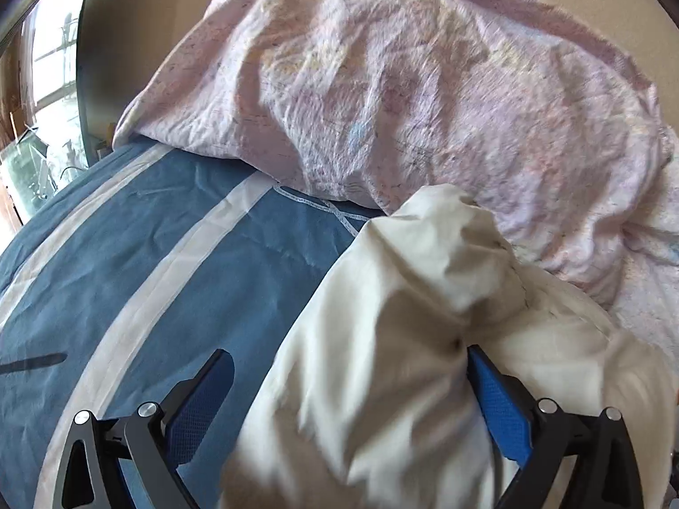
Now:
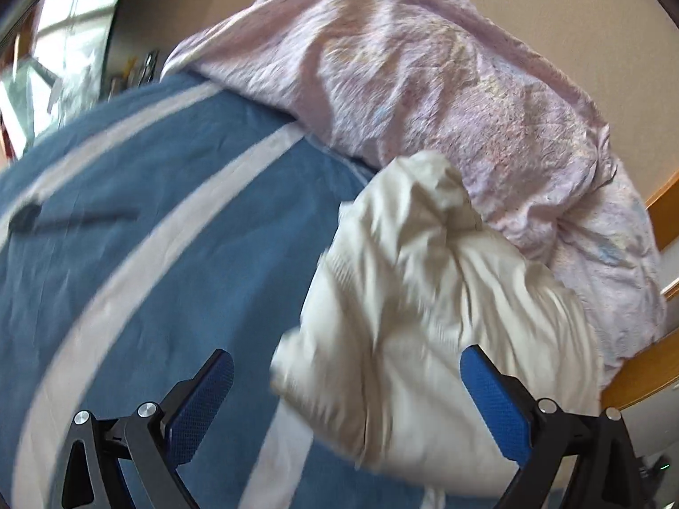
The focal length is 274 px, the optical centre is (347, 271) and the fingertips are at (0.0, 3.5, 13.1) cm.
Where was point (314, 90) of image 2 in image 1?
[262, 123]
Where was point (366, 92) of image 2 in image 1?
[329, 108]
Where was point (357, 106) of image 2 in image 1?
[320, 132]
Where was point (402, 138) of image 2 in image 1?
[399, 162]
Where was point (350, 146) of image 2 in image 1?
[330, 189]
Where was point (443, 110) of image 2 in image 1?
[449, 106]
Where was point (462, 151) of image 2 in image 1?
[490, 164]
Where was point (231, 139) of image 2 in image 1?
[169, 221]
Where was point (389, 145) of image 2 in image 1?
[381, 178]
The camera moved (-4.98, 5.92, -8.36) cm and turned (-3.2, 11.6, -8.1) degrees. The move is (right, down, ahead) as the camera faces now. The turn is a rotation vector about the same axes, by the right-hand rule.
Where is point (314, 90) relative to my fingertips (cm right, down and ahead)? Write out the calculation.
In image 1: (262, 123)
Lens distortion: large, but it has little effect on this depth
With the camera's turn undone = (262, 123) rotated by (3.2, -11.6, 8.1) degrees = (218, 73)
Shift in x = 218 − 314 = -96 px
Pixels from centre = 218 − 347 = -129 px
Depth = (focal length × move right − pixels from centre × move ahead) / shift = (274 × (-4.98) − (-129) × (-8.36)) / (-96) = (-1364.52 − 1078.44) / (-96) = -2442.96 / (-96) = 25.4 cm
Right of the camera ≈ -3.6 cm
Down from the camera ≈ -20.1 cm
From the fingertips = (right, down, depth) − fingertips = (-3.6, -20.1, 25.4) − (0.0, 3.5, 13.1) = (-3.6, -23.6, 12.3) cm
Is that point where the fingertips would close? no
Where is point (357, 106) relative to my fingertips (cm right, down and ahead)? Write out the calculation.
In image 1: (320, 132)
Lens distortion: large, but it has little effect on this depth
With the camera's turn undone = (320, 132) rotated by (3.2, -11.6, 8.1) degrees = (283, 100)
Shift in x = 283 − 357 = -74 px
Pixels from centre = 283 − 347 = -64 px
Depth = (focal length × move right − pixels from centre × move ahead) / shift = (274 × (-4.98) − (-64) × (-8.36)) / (-74) = (-1364.52 − 535.04) / (-74) = -1899.56 / (-74) = 25.7 cm
Right of the camera ≈ 1.0 cm
Down from the camera ≈ -17.8 cm
From the fingertips = (right, down, depth) − fingertips = (1.0, -17.8, 25.7) − (0.0, 3.5, 13.1) = (1.0, -21.3, 12.6) cm
Is that point where the fingertips would close? no
